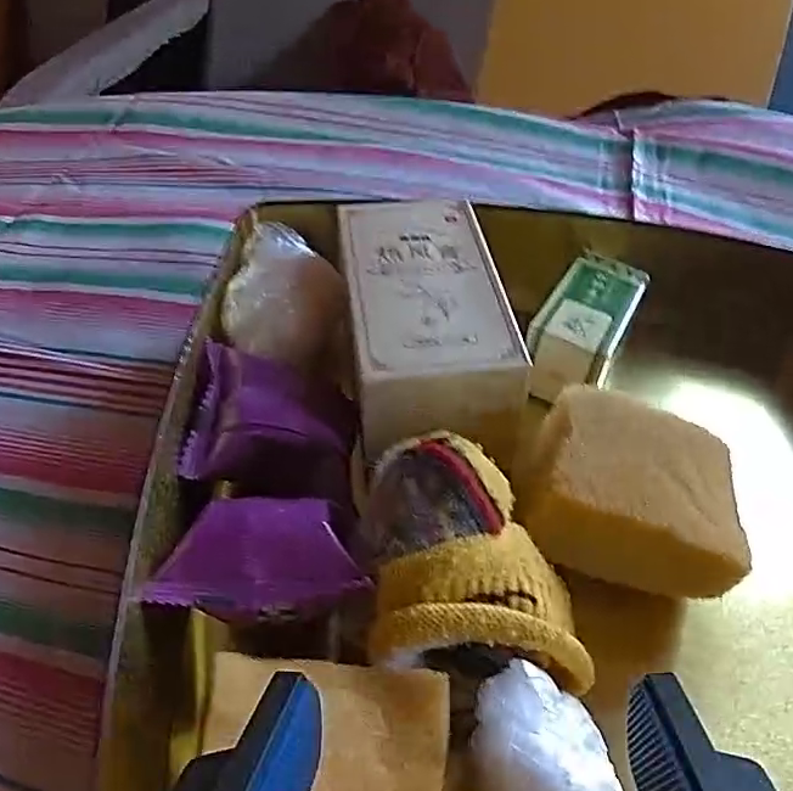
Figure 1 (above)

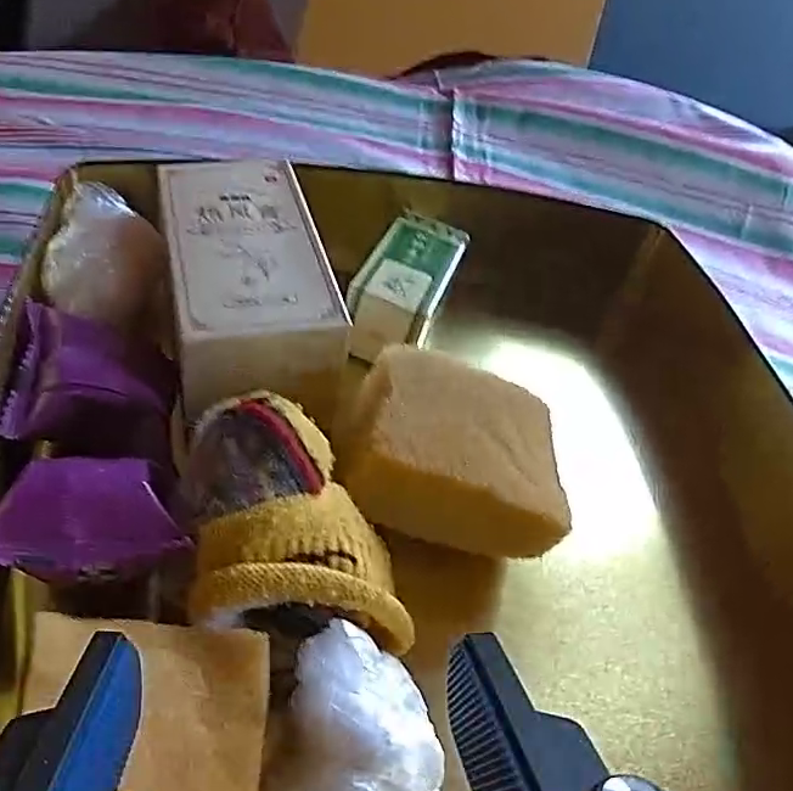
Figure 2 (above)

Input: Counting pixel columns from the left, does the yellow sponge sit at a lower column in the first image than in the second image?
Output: no
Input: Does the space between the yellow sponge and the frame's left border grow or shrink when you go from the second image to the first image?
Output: grow
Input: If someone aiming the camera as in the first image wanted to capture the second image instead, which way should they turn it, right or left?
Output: right
